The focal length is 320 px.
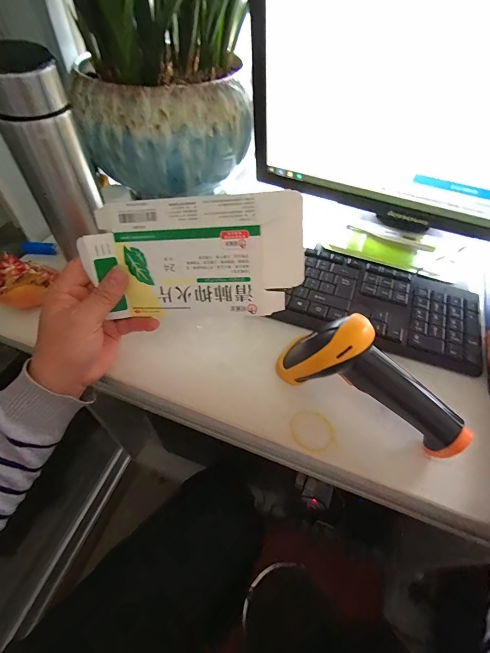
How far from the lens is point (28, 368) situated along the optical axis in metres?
0.288

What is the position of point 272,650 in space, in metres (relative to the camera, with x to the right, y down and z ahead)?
(0.067, 0.779, 0.773)

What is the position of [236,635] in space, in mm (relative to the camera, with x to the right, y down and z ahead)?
(-19, 697, 727)

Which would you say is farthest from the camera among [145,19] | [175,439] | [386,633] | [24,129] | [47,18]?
[175,439]

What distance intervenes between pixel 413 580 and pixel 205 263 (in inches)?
34.93

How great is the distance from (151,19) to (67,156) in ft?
0.540

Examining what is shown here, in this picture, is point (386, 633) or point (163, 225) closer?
point (163, 225)

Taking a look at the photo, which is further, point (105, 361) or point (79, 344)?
point (105, 361)

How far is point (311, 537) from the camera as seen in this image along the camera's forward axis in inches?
33.70

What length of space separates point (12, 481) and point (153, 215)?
0.912ft

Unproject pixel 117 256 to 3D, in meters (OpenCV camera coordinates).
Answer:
(-0.121, -0.066, 0.307)

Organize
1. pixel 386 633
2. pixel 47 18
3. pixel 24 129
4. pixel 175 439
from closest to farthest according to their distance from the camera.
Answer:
pixel 24 129 < pixel 47 18 < pixel 386 633 < pixel 175 439

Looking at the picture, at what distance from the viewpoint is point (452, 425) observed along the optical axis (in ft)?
0.851

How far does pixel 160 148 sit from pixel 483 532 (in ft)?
1.620

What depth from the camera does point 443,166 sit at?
1.493 ft

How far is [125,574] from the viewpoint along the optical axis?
50.2 centimetres

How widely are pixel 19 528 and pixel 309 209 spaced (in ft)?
3.219

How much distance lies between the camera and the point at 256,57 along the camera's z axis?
0.356 meters

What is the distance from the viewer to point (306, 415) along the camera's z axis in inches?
12.27

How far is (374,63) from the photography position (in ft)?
1.286

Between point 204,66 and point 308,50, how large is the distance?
0.133m

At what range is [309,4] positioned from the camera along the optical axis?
0.335 m
